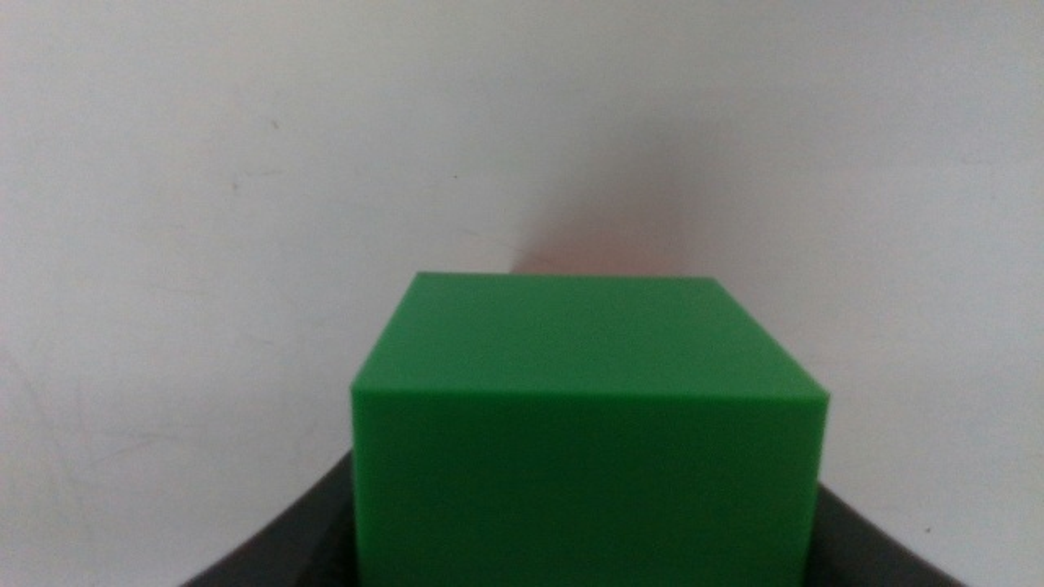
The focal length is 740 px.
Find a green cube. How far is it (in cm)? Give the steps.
Location: (589, 416)
Opposite edges: (354, 430), (822, 430)
Size in the image = 822 − 354 = 468 px
True size ≈ 5.2 cm
Depth = focal length × true size ÷ size in the image = 740 × 5.2 ÷ 468 = 8.2 cm
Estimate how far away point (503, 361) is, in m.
0.091
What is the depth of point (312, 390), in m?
0.203
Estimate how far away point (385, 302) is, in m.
0.201
